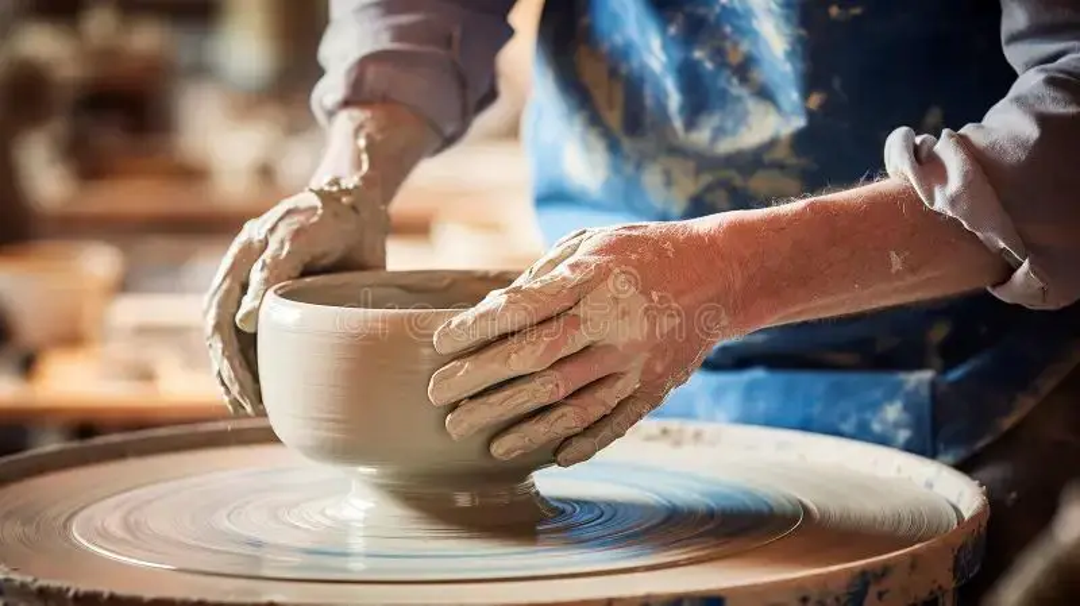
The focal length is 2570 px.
Q1. pixel (817, 417) or pixel (354, 424) nearer to camera
A1. pixel (354, 424)

Q2. Tell me the distance between the camera and the white clay bowl. [metres]
A2. 1.40

Q3. What's the z-distance of pixel (429, 421) from the camera? [metres]
A3. 1.40

Q4. Along the viewing direction, how far away is pixel (902, 173)? [metres]
A4. 1.51

Q5. Let me check the distance from the white clay bowl near (374, 377) to pixel (354, 424). [metres]
A5. 0.03

